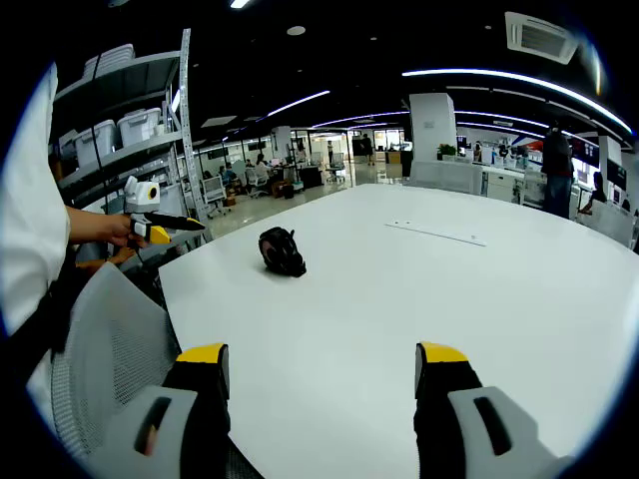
depth difference (the spot at column 411, row 108 farther than the spot at column 248, row 272) = 365.2cm
the spot at column 343, row 159 depth (from camera) = 531.9cm
relative depth the spot at column 171, row 300 wrt the spot at column 485, row 309 = 12.1cm
range delta the spot at column 275, row 138 minus the spot at column 286, row 274 = 472.7cm
